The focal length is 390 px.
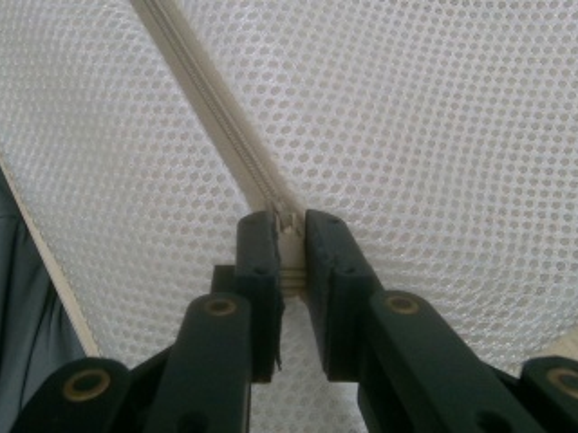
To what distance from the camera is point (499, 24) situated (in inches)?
5.50

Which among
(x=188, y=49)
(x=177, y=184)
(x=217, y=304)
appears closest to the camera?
(x=217, y=304)

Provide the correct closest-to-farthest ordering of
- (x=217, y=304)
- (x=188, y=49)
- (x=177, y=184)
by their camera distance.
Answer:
(x=217, y=304)
(x=177, y=184)
(x=188, y=49)

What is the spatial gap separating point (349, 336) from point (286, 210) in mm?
39

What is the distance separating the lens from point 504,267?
116 mm

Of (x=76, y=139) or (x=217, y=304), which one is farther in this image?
(x=76, y=139)

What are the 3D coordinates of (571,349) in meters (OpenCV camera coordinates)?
(0.083, 0.039, 0.123)

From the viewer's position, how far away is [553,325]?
0.12 m

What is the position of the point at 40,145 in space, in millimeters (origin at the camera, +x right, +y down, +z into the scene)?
(-90, -26, 134)

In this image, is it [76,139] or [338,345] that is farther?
[76,139]

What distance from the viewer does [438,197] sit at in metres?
0.12

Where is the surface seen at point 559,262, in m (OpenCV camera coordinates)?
(0.088, 0.015, 0.137)

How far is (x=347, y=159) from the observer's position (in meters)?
0.12

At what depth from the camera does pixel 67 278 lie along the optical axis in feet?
0.41

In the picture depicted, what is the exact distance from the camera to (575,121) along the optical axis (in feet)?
0.42

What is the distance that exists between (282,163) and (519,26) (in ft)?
0.32

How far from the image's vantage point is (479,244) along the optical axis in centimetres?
11.5

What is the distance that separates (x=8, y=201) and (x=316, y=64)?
19.5 centimetres

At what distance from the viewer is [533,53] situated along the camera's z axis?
0.14m

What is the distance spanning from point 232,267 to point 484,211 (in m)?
0.08

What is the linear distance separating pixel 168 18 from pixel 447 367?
13.7cm

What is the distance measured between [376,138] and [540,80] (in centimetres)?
6.0
